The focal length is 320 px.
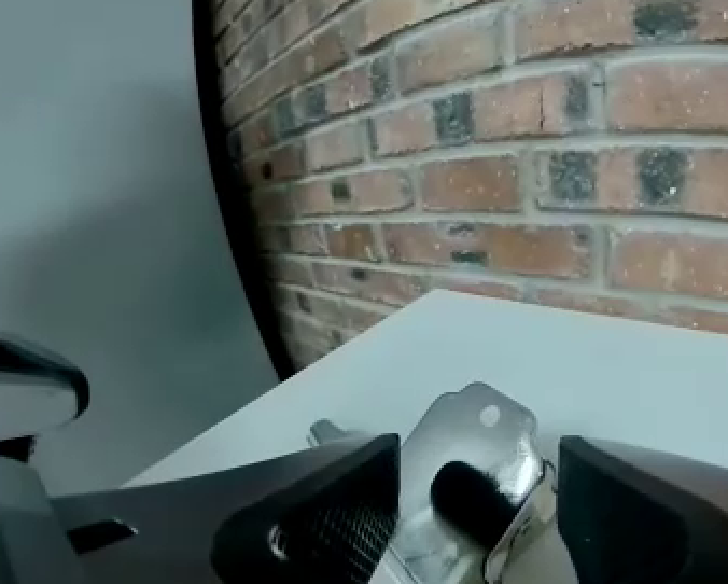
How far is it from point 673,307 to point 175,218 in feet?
2.100

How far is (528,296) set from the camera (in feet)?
0.866

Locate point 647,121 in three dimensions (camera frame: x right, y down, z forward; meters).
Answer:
(0.176, -0.115, 0.141)

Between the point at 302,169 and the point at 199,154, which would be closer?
the point at 302,169

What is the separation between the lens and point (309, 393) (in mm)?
231

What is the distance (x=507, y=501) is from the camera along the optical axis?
88 millimetres

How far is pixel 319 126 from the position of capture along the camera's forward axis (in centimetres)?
39.4

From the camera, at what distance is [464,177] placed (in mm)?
270

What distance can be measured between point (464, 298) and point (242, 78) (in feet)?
1.695

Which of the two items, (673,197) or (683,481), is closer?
(683,481)

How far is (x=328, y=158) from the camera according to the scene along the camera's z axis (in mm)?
404

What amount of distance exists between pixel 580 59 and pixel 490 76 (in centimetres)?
7.4

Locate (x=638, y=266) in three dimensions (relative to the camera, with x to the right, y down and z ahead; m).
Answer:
(0.197, -0.018, 0.180)

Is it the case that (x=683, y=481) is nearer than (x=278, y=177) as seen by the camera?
Yes

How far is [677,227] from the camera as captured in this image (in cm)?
14.9

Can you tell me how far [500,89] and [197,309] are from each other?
1.788 ft

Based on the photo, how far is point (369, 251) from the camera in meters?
0.410

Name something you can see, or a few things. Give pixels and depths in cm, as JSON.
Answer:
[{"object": "clip", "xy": [481, 548], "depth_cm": 8.5}]
